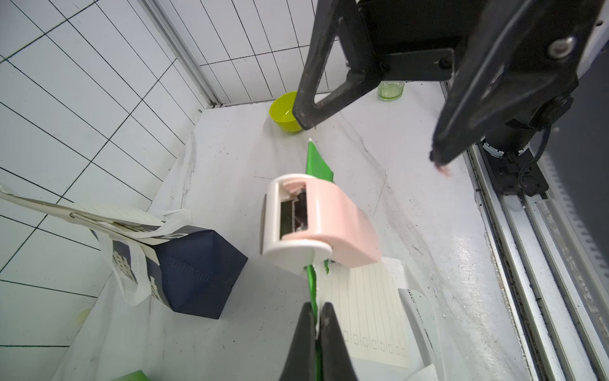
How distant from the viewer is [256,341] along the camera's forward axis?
31.6 centimetres

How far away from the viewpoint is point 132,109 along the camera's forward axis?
504 millimetres

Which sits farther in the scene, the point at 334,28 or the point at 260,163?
the point at 260,163

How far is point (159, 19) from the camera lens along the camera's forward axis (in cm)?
55.4

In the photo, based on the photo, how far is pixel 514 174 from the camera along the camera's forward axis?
35.3cm

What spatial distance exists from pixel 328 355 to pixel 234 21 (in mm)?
715

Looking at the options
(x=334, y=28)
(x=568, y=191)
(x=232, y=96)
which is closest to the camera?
(x=334, y=28)

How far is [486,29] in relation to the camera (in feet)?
0.229

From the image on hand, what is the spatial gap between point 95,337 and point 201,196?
28.1cm

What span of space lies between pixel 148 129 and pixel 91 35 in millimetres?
185

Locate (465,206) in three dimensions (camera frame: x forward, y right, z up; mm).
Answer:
(354, 248, -24)

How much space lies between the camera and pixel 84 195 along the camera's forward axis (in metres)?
0.417

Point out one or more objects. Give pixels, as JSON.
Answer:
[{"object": "stapler", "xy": [329, 227]}]

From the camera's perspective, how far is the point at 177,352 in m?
0.330

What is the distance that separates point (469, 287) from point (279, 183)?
33.5 centimetres

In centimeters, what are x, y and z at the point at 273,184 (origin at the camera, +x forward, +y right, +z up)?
(8.8, -1.7, 0.3)

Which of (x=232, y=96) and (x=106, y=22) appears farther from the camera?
(x=232, y=96)

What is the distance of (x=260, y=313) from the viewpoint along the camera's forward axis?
336 millimetres
